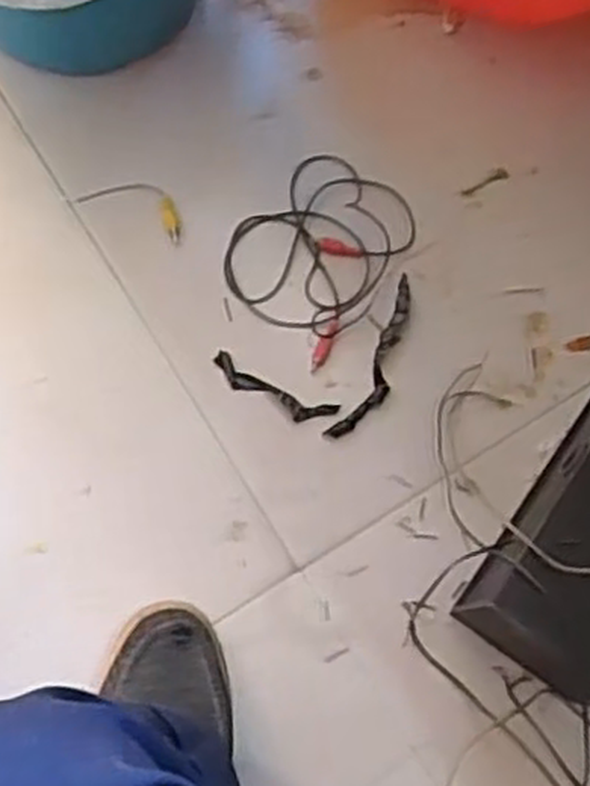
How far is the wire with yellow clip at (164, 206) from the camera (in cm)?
81.8
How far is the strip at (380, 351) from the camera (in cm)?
79.7
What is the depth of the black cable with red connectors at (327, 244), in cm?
81.1
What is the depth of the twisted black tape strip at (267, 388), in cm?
77.7
